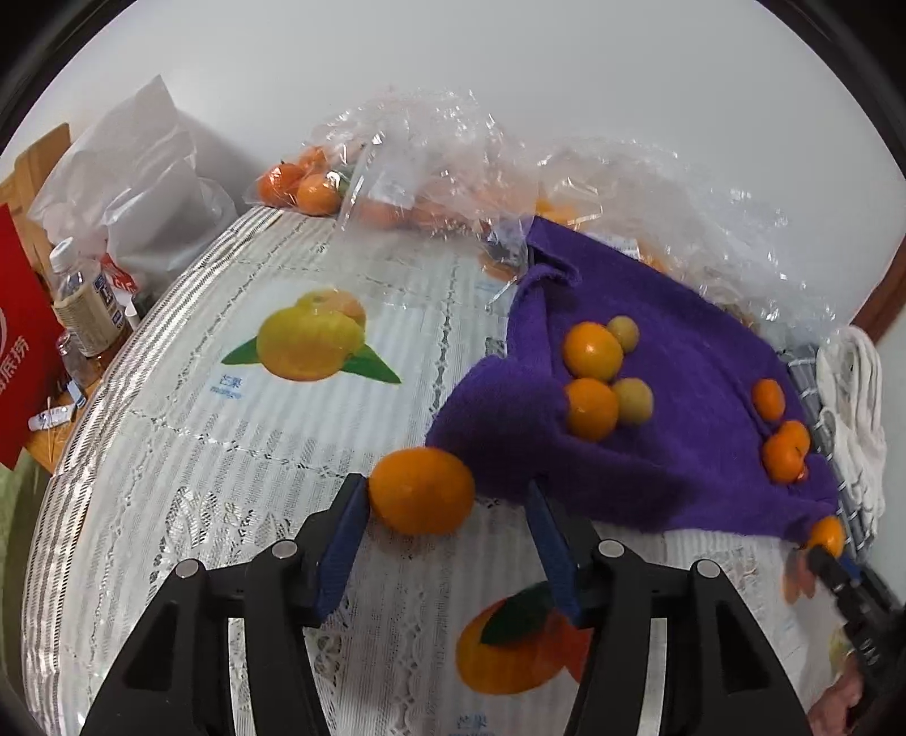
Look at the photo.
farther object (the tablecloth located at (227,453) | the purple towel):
purple towel
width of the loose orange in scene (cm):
3.6
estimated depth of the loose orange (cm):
10.9
